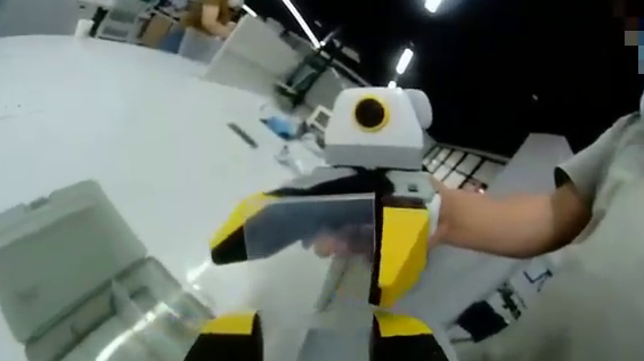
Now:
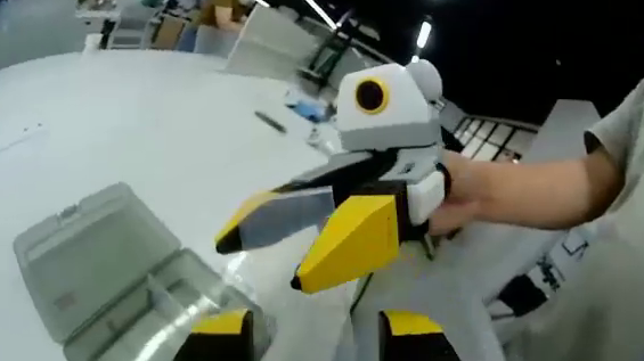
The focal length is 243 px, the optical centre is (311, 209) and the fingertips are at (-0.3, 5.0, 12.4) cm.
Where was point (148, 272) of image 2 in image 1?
[113, 277]
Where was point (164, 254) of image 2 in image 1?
[129, 260]
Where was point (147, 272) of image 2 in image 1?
[112, 277]
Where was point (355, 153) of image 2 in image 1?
[340, 168]
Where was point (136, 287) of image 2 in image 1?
[100, 291]
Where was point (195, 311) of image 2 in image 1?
[153, 318]
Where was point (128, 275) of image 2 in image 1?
[93, 277]
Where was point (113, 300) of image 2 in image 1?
[77, 301]
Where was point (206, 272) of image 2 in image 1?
[168, 281]
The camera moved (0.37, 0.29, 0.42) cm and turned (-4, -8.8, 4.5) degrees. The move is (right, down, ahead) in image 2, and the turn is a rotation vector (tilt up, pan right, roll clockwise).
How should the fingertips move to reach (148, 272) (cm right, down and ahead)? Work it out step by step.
In image 1: (113, 277)
Lens distortion: too large to triangulate
Depth by eye ~ 17.0 cm
Right of the camera ~ -14.0 cm
Down from the camera ~ 5.4 cm
From the fingertips = (right, down, depth) - fingertips = (-14.0, 5.4, 17.0) - (-0.3, 5.0, 12.4) = (-13.7, 0.4, 4.6) cm
Between the fingers? no
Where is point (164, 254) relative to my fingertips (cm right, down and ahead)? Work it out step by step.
In image 1: (129, 260)
Lens distortion: too large to triangulate
Depth by eye ~ 19.9 cm
Right of the camera ~ -14.0 cm
Down from the camera ~ 4.3 cm
From the fingertips = (right, down, depth) - fingertips = (-14.0, 4.3, 19.9) - (-0.3, 5.0, 12.4) = (-13.7, -0.7, 7.5) cm
Between the fingers? no
